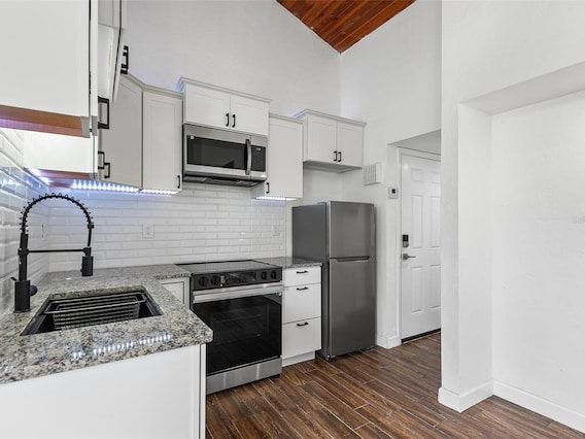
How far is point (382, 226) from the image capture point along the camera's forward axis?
349cm

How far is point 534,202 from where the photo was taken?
2349mm

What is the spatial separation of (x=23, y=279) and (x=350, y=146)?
3151 millimetres

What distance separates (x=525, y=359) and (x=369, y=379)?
1.15m

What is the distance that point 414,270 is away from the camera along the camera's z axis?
3.72 m

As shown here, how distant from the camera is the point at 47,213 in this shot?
2.24m

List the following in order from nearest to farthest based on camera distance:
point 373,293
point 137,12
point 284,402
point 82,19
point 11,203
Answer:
point 82,19
point 11,203
point 284,402
point 137,12
point 373,293

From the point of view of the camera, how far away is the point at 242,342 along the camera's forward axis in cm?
255

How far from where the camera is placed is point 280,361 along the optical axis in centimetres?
274

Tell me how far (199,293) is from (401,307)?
7.43 feet

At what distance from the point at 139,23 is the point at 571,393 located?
4.32 m

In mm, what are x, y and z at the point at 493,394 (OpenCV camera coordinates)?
(1551, 1350, 2528)

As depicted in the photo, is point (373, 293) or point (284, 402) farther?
point (373, 293)

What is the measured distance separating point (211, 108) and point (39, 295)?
187cm

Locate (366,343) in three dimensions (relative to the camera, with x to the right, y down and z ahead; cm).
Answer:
(76, 128, 333)

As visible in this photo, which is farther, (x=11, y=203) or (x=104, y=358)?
(x=11, y=203)

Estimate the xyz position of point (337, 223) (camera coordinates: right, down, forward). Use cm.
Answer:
(43, 4, 311)

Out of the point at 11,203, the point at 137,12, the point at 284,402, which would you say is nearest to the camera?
the point at 11,203

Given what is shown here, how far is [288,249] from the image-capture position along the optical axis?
11.8ft

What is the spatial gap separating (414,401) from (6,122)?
9.13ft

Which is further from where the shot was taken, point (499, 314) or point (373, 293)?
point (373, 293)

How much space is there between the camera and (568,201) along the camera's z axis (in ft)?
7.18

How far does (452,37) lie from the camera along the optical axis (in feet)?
7.83
